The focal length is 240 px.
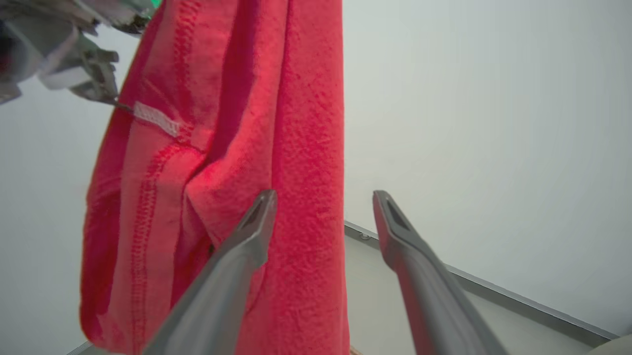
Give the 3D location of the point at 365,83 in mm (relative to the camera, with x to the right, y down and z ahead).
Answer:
(125, -236, 608)

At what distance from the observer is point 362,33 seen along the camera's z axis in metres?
0.565

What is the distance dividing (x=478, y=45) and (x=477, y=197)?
0.323 meters

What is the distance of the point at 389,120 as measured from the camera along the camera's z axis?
1.993ft

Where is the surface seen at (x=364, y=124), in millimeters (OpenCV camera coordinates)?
(132, -142, 651)

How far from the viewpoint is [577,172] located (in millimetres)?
431

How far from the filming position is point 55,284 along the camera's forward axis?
1.296 ft

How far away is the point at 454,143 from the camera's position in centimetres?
54.1

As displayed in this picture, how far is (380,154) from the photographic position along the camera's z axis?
0.657 meters

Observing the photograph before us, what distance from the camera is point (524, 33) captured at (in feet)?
1.330

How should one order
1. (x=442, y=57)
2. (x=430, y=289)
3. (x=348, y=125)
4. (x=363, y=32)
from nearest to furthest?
1. (x=430, y=289)
2. (x=442, y=57)
3. (x=363, y=32)
4. (x=348, y=125)

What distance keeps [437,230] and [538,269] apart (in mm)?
222

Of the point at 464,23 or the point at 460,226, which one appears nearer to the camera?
the point at 464,23

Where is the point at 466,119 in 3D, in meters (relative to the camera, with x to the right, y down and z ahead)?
(0.321, -0.122, 0.510)

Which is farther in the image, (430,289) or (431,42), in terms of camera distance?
(431,42)

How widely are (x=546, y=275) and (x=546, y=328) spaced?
184 mm

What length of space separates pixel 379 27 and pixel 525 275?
0.663 meters

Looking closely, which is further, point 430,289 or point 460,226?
point 460,226

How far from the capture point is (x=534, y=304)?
0.554 m

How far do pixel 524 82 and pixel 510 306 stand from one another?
0.545 metres

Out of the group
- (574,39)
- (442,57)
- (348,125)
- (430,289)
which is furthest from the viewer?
(348,125)

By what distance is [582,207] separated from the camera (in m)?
0.443
